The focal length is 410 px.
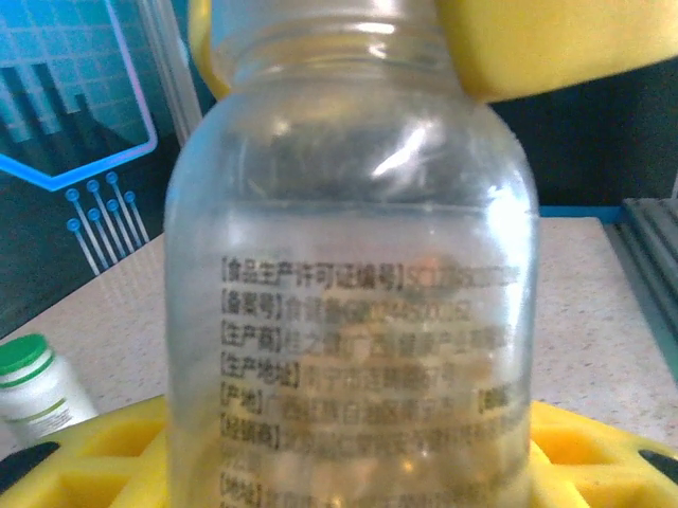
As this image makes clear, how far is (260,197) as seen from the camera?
0.050m

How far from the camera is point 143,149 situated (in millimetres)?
707

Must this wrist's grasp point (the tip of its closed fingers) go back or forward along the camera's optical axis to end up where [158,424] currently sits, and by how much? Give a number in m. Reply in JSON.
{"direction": "back", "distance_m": 0.025}

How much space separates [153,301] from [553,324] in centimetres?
47.2

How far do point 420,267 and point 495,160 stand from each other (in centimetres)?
1.8

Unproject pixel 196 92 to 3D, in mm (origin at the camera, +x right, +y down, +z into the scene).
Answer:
(-261, -295, 751)

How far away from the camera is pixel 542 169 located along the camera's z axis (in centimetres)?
62.6

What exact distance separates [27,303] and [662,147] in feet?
2.888

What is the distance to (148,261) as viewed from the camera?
0.651 meters

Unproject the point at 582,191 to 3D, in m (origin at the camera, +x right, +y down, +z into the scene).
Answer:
(0.369, -0.095, 0.621)

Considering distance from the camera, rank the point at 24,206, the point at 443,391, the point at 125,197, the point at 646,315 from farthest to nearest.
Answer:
the point at 125,197
the point at 24,206
the point at 646,315
the point at 443,391

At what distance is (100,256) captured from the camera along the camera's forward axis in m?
0.635

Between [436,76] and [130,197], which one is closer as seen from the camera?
[436,76]

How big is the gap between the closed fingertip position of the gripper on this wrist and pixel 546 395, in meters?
0.292

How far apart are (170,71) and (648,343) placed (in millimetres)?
789

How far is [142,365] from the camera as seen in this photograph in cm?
42.5

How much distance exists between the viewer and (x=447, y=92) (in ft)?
0.175

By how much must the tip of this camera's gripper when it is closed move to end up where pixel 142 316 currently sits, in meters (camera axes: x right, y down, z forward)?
(-0.244, 0.044, 0.414)

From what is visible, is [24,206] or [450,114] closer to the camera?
[450,114]

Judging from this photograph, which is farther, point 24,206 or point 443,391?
point 24,206

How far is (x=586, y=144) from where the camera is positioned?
589mm

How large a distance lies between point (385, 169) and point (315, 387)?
0.088 feet

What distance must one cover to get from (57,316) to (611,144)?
0.792m

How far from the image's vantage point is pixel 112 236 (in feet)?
2.145

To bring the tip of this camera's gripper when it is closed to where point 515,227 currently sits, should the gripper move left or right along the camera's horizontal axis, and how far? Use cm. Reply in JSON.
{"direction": "right", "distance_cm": 2.2}

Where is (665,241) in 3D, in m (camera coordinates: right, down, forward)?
(0.397, -0.014, 0.496)

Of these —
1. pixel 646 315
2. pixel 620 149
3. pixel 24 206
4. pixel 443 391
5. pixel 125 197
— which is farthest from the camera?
pixel 125 197
